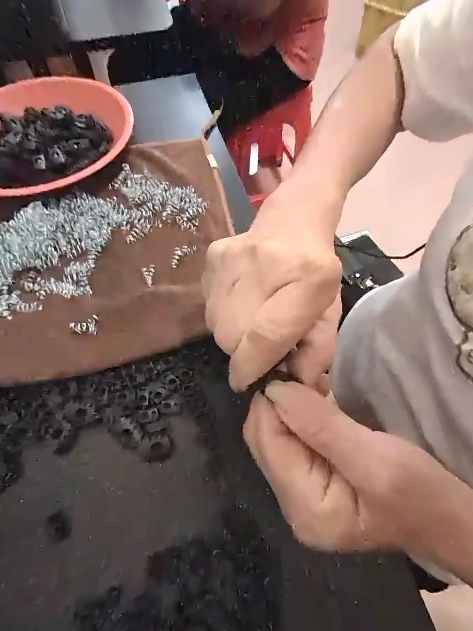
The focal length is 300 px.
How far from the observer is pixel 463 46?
209mm

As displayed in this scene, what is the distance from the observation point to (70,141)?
310 millimetres

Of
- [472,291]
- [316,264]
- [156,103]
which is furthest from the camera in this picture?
[156,103]

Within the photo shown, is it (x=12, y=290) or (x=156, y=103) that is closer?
(x=12, y=290)

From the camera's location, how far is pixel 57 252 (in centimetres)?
26.0

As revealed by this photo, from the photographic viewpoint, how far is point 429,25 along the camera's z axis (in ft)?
0.730

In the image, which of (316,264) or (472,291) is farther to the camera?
(472,291)

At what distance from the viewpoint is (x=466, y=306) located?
0.653 feet

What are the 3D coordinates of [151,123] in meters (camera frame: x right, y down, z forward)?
(-0.134, -0.302, 0.464)

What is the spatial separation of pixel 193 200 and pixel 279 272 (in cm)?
18.5

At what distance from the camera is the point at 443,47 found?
217 millimetres

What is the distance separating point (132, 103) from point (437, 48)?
38.3cm

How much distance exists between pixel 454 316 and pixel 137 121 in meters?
0.500

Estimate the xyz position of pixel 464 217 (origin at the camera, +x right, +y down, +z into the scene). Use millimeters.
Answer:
(172, -74, 222)

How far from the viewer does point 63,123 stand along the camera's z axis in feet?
1.046

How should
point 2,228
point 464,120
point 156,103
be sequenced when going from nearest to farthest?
point 464,120 < point 2,228 < point 156,103

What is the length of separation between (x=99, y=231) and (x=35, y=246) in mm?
53

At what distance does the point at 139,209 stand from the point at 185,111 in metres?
0.271

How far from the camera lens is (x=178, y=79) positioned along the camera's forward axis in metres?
0.407

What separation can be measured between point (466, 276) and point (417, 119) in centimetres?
15.1

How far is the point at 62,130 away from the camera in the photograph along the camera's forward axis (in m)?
0.312

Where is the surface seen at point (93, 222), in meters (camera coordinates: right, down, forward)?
(-0.133, -0.086, 0.275)

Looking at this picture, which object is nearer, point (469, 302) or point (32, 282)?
point (469, 302)
